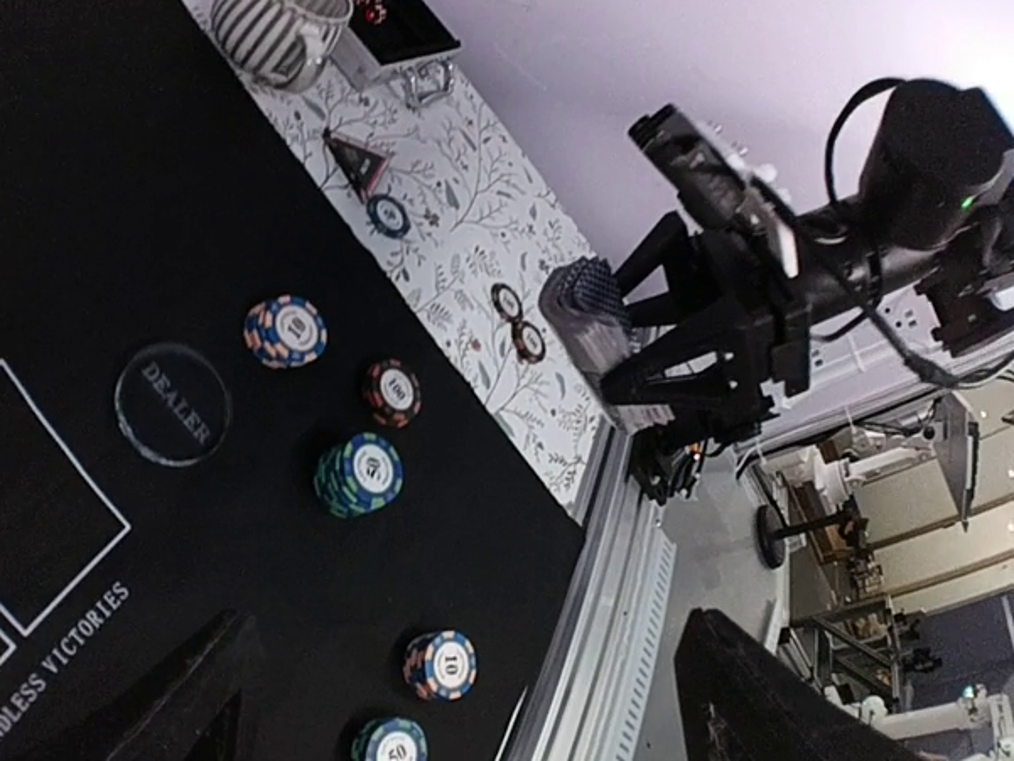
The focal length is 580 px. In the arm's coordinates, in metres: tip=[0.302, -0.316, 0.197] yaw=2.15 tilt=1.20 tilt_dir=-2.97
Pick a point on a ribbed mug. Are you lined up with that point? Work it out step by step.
Ribbed mug: at (280, 16)
Going straight down, the gripper lands at: (160, 643)
Gap right in the image ≈ -0.061 m, ignoring height (the point only appears right of the landing spot because of the viewpoint)
Gap up in the image ≈ 0.361 m
Image right, in the arm's axes = (cos(yaw), sin(yaw)) = (cos(2.15), sin(2.15)) = (-0.547, 0.837)
Image up, in the arm's axes = (-sin(yaw), cos(yaw)) = (-0.837, -0.547)
Move = gap right * image right + gap up * image up = -0.061 * (-0.547, 0.837) + 0.361 * (-0.837, -0.547) = (-0.269, -0.249) m
Goal = tip + move = (0.302, -0.316) + (-0.269, -0.249) = (0.033, -0.565) m
Length of the move = sqrt((-0.269)^2 + (-0.249)^2) = 0.367 m
Lined up (within 0.02 m)? 0.367 >= 0.02, so no
